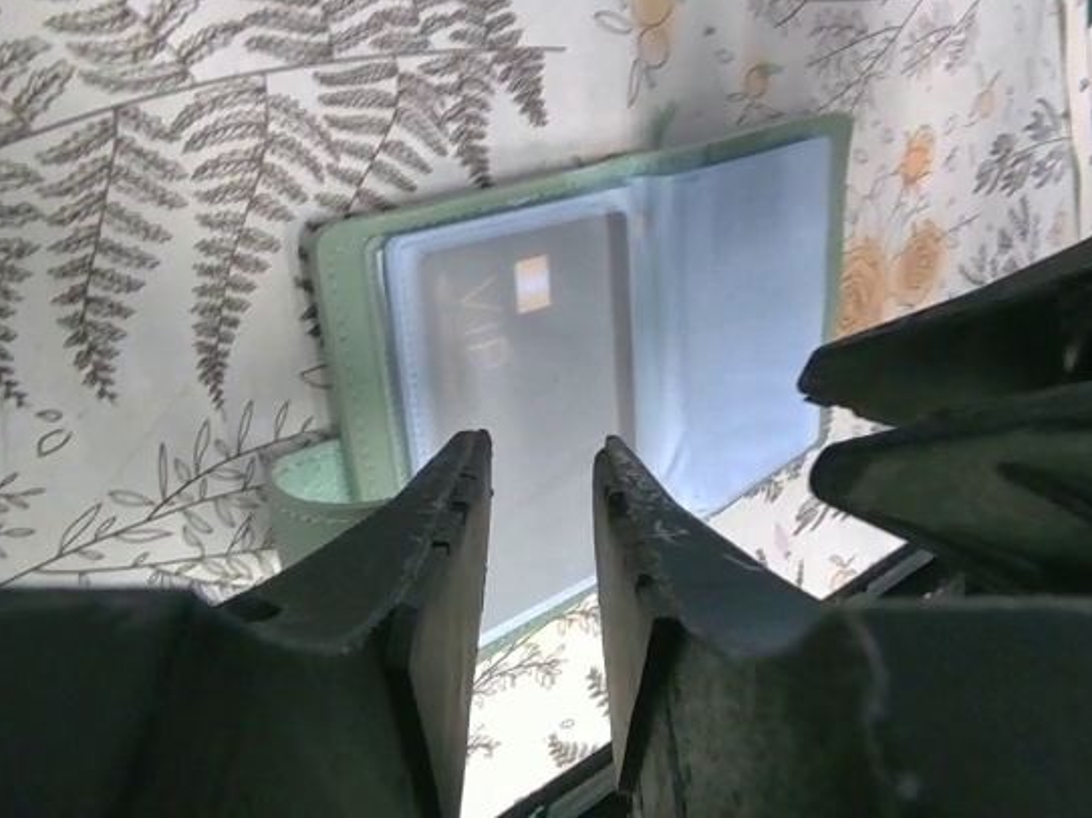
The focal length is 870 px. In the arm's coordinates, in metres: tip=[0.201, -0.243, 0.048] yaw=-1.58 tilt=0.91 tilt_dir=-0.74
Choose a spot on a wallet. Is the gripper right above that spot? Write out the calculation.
Wallet: at (567, 309)
Going straight down, the gripper lands at: (443, 411)
Offset right in the picture ≈ 0.031 m
Offset up in the picture ≈ 0.016 m
Picture right, in the arm's axes = (cos(yaw), sin(yaw)) = (cos(-1.58), sin(-1.58)) = (-0.009, -1.000)
Picture up, in the arm's axes = (-sin(yaw), cos(yaw)) = (1.000, -0.009)
Move = offset right × picture right + offset up × picture up = 0.031 × (-0.009, -1.000) + 0.016 × (1.000, -0.009) = (0.016, -0.031) m
New position = tip + move = (0.201, -0.243) + (0.016, -0.031) = (0.217, -0.274) m
Distance to move = √(0.016² + (-0.031)²) = 0.035 m
Lined up (within 0.02 m)? 0.035 ≥ 0.02, so no
